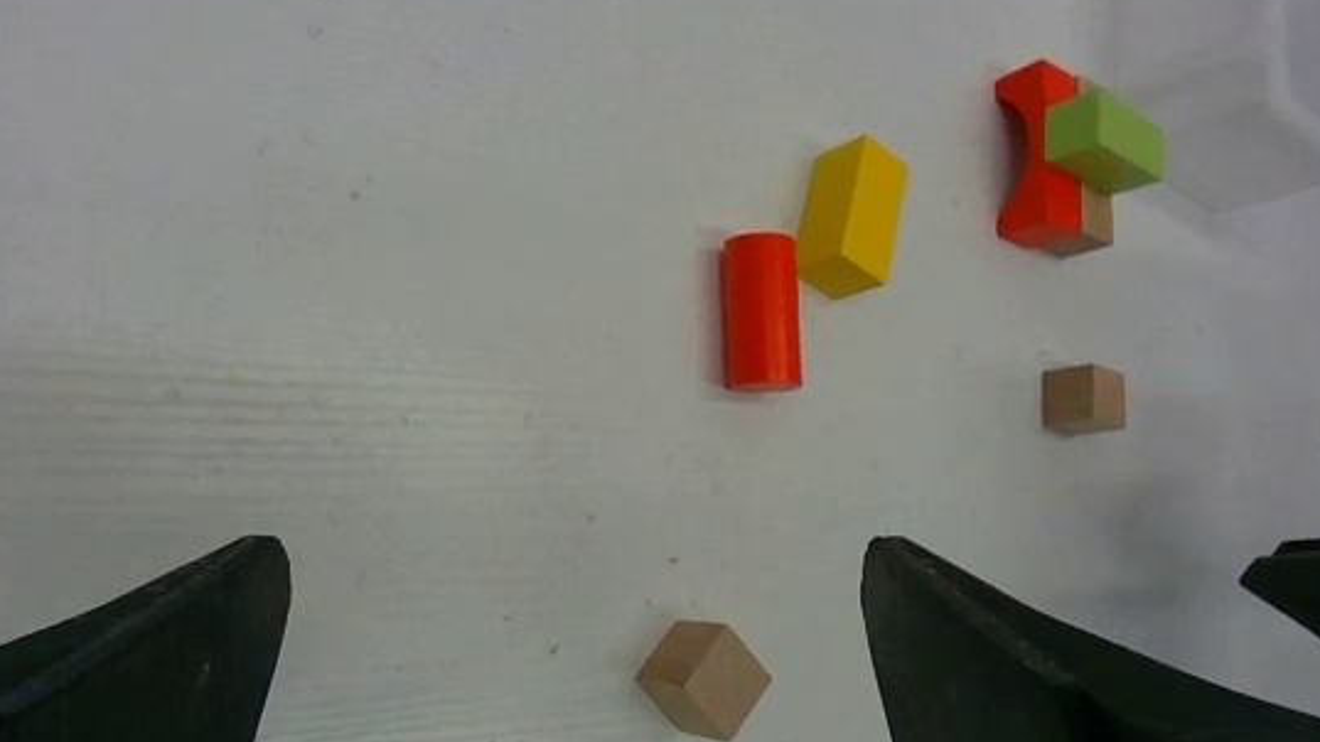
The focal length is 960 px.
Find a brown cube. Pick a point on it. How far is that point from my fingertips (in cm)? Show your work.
Where the fingertips would meet: pixel (564, 603), depth ≈ 14.8 cm
Brown cube: pixel (701, 681), depth ≈ 27.7 cm
Ahead = object depth − fingertip depth = 27.7 − 14.8 = 12.9 cm
Right of the fingertips ≈ 3.2 cm
Down from the fingertips ≈ 4.4 cm
Distance = √(ahead² + right² + down²) = √(12.9² + 3.2² + 4.4²) = 14.0 cm
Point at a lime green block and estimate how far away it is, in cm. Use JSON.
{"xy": [1102, 136], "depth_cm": 39.7}
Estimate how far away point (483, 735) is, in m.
0.262
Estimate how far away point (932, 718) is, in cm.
11.8
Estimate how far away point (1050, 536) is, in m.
0.424
